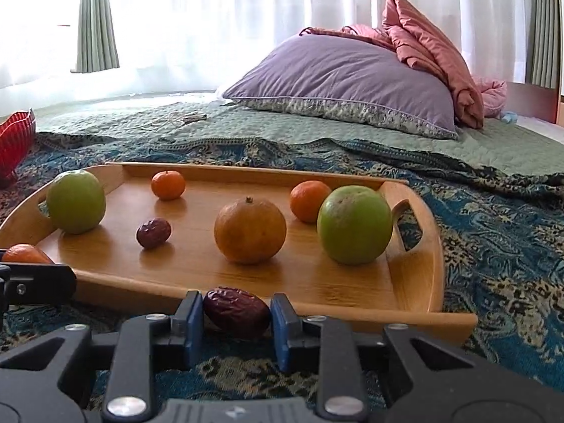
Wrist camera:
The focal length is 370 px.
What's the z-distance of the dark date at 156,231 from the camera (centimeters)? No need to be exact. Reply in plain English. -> The distance from the camera to the dark date at 156,231 is 29 cm.
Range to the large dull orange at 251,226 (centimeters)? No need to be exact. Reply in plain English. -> From the lens, the large dull orange at 251,226 is about 25 cm away.
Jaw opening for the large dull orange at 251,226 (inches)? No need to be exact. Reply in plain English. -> The breadth of the large dull orange at 251,226 is about 2 in.
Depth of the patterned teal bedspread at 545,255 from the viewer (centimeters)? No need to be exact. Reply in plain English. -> From where the picture was taken, the patterned teal bedspread at 545,255 is about 27 cm away.
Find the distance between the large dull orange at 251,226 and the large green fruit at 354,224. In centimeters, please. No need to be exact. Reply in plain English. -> The real-world distance between the large dull orange at 251,226 and the large green fruit at 354,224 is approximately 7 cm.
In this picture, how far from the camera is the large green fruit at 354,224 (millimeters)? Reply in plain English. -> Along the camera's viewing axis, the large green fruit at 354,224 is 249 mm out.
